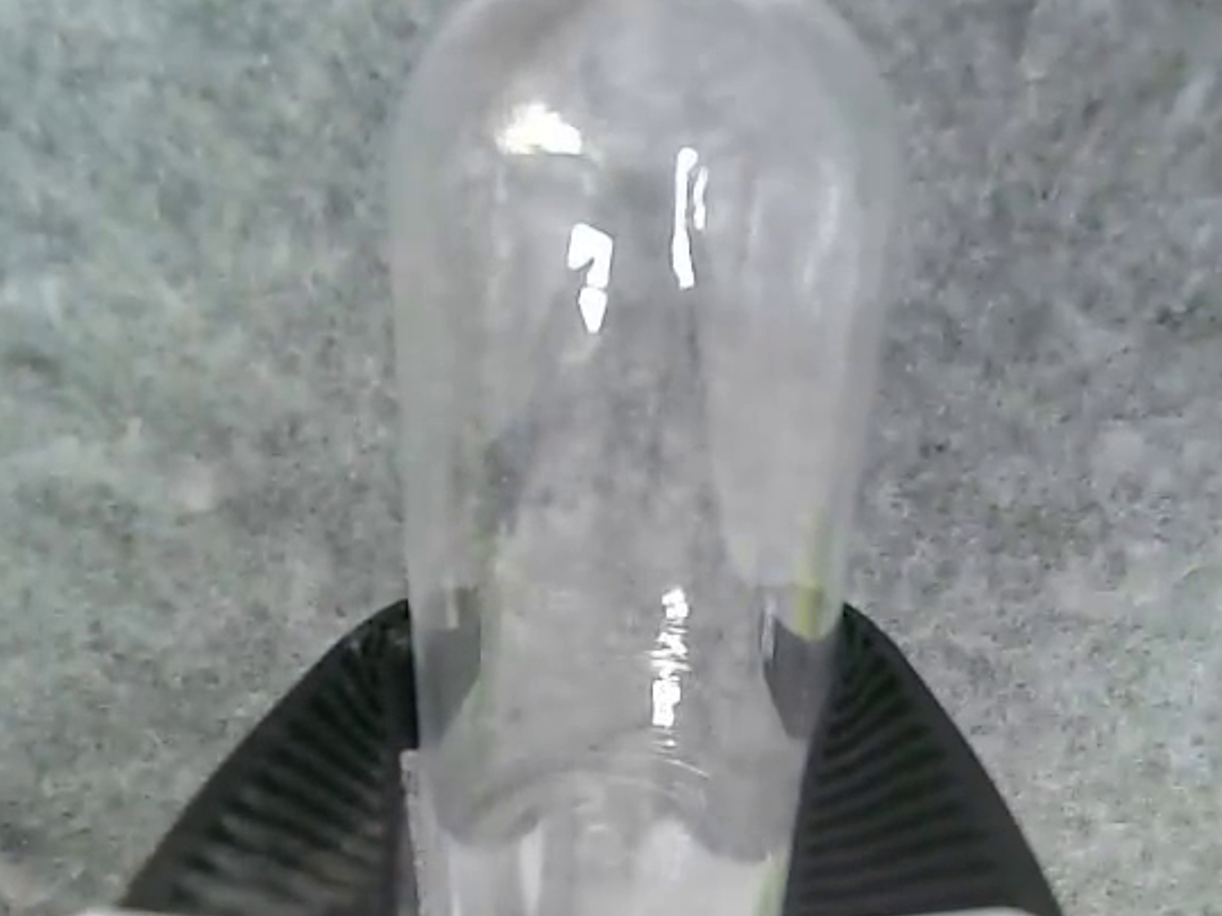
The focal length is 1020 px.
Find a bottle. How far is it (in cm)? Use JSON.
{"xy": [647, 171], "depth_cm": 12.4}
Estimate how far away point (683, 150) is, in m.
0.12
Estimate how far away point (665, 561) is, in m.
0.14
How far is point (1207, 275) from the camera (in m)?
0.15
